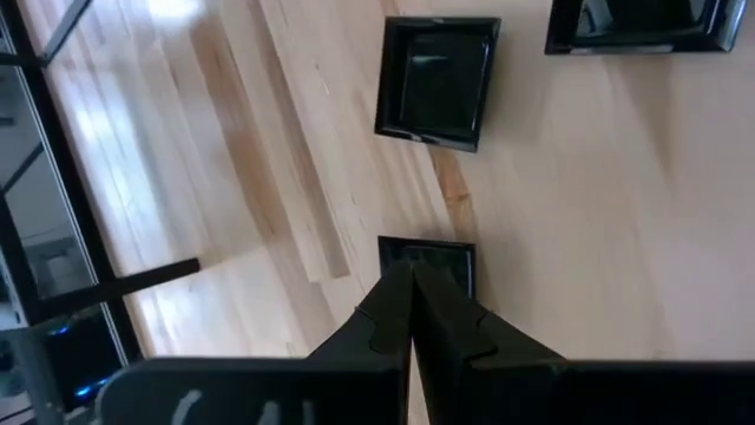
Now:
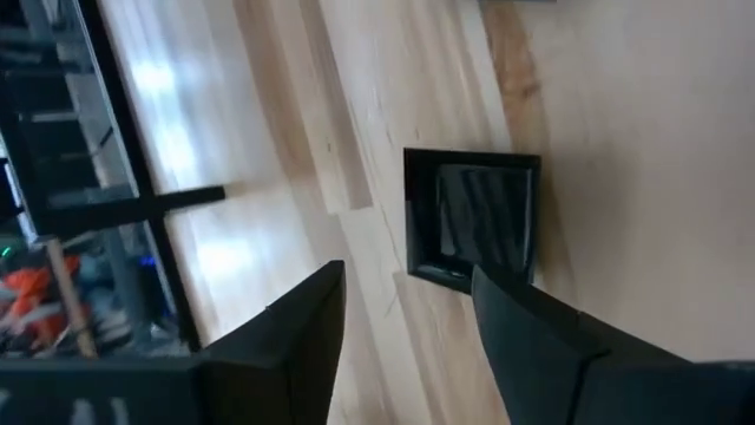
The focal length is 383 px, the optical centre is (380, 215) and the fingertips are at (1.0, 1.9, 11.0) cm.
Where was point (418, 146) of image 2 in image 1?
[388, 235]
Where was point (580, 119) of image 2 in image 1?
[497, 217]
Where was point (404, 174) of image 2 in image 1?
[379, 255]
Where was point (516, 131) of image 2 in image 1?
[456, 223]
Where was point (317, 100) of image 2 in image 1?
[299, 195]
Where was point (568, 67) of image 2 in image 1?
[486, 185]
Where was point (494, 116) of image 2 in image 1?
[441, 214]
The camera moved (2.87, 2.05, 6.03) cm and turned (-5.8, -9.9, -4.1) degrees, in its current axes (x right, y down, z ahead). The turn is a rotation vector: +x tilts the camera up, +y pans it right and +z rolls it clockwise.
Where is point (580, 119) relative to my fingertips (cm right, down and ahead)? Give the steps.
Match in image 1: (497, 217)
Lens distortion: small
Without the rotation = (497, 217) rotated by (5.8, 9.9, 4.1) degrees = (576, 188)
Shift in y = 188 - 119 = 69 px
Pixels from centre = 188 - 215 = -27 px
Depth = (focal length * move down - pixels from centre * move ahead) / shift = (383 * 2.05 - (-27) * 6.03) / 69 = (785.15 - (-162.81)) / 69 = 947.96 / 69 = 13.7 cm
Right of the camera: about 7.3 cm
Down from the camera: about -3.5 cm
Offset = (right, down, depth) - fingertips = (7.3, -3.5, 13.7) - (1.0, 1.9, 11.0) = (6.3, -5.4, 2.7) cm
Between the fingers? no
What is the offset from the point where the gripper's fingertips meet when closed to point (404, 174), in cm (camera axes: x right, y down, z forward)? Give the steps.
Match in image 1: (379, 255)
Lens distortion: small
Without the rotation = (379, 255) rotated by (5.8, 9.9, 4.1) degrees = (444, 219)
Shift in y = 219 - 174 = 45 px
Pixels from centre = 219 - 215 = 4 px
Depth = (focal length * move down - pixels from centre * move ahead) / shift = (383 * 2.05 - 4 * 6.03) / 45 = (785.15 - 24.12) / 45 = 761.03 / 45 = 16.9 cm
Right of the camera = (x - centre x) * depth / focal length = (404 - 380) * 16.9 / 383 = 1.1 cm
Down from the camera = (y - centre y) * depth / focal length = (174 - 215) * 16.9 / 383 = -1.8 cm
Offset = (right, down, depth) - fingertips = (1.1, -1.8, 16.9) - (1.0, 1.9, 11.0) = (0.1, -3.7, 5.9) cm
Between the fingers? no
